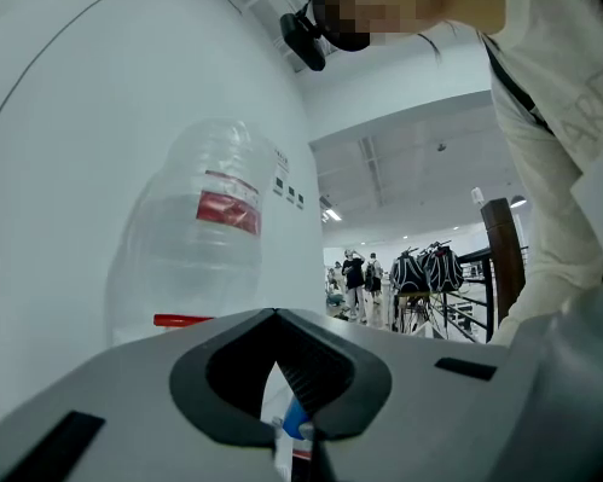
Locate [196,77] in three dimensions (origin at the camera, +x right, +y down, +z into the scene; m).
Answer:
(-0.394, -0.626, 0.465)

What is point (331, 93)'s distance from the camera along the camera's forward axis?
1667 mm

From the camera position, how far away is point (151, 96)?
0.331 m

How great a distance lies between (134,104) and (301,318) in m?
0.641

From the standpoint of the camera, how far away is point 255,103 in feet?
2.701

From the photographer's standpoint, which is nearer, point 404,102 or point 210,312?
point 210,312

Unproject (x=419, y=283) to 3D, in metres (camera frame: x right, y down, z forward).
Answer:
(1.606, 0.599, 2.298)

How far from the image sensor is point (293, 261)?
3.416 ft

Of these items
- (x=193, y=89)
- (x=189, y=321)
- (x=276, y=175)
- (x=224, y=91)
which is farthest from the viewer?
(x=276, y=175)

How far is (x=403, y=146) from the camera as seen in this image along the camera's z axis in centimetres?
301.9

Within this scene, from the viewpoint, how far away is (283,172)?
1038mm

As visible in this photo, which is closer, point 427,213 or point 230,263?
point 230,263

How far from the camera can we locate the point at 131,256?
0.285 meters

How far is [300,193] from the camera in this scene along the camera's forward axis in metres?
1.243

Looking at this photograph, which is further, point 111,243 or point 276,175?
point 276,175

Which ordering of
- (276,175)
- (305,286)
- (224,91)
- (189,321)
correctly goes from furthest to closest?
(305,286) → (276,175) → (224,91) → (189,321)

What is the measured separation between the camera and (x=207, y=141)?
354 millimetres

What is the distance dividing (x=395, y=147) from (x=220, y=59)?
11.285 feet

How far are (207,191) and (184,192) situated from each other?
4.7 centimetres

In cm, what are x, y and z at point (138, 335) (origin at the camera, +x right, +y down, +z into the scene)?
(-33.0, 21.1, 27.7)

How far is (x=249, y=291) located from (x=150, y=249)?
0.222 m

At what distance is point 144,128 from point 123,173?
15.1 centimetres

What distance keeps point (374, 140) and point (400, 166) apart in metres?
1.034
